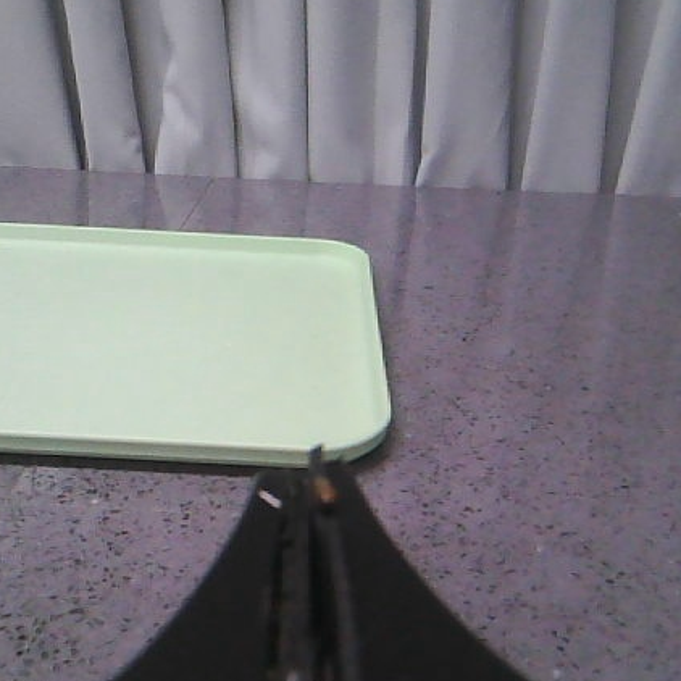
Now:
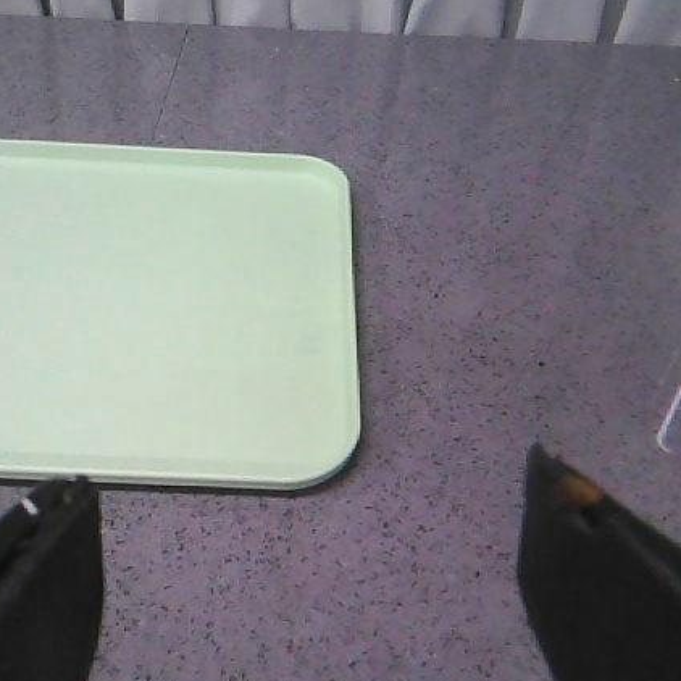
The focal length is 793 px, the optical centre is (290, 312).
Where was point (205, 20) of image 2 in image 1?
[230, 174]
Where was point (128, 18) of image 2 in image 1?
[158, 172]
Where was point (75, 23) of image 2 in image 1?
[107, 174]
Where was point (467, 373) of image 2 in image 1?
[504, 393]
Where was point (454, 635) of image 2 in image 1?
[517, 602]
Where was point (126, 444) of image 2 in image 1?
[129, 432]
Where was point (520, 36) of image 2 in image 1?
[525, 188]
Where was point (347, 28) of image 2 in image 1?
[361, 180]
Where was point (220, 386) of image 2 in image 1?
[235, 393]
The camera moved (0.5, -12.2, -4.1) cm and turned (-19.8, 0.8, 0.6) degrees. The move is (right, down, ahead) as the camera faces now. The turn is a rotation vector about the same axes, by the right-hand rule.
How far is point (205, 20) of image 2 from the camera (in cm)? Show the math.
Match in image 1: (230, 174)
Lens distortion: small
Without the rotation = (230, 174) rotated by (19.8, -0.8, -0.6) degrees = (207, -139)
Shift in y = -139 - 20 = -159 px
Pixels from centre = -139 - 312 = -451 px
Depth = (focal length × move down - pixels from centre × move ahead) / shift = (793 × (-12.2) - (-451) × (-4.1)) / (-159) = (-9674.6 - 1849.1) / (-159) = -11523.7 / (-159) = 72.5 cm
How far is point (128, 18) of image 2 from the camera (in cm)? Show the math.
Match in image 1: (158, 172)
Lens distortion: small
Without the rotation = (158, 172) rotated by (19.8, -0.8, -0.6) degrees = (125, -141)
Shift in y = -141 - 18 = -159 px
Pixels from centre = -141 - 312 = -453 px
Depth = (focal length × move down - pixels from centre × move ahead) / shift = (793 × (-12.2) - (-453) × (-4.1)) / (-159) = (-9674.6 - 1857.3) / (-159) = -11531.9 / (-159) = 72.5 cm
